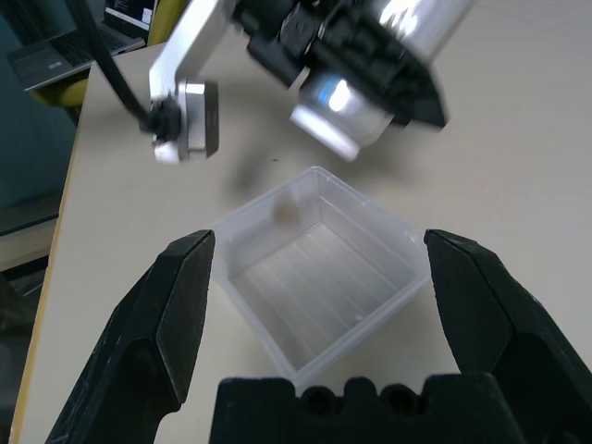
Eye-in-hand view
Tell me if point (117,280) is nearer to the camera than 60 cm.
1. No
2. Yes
2
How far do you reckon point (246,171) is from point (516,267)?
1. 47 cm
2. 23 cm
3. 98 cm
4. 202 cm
2
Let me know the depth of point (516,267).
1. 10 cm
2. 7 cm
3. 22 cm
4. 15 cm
3
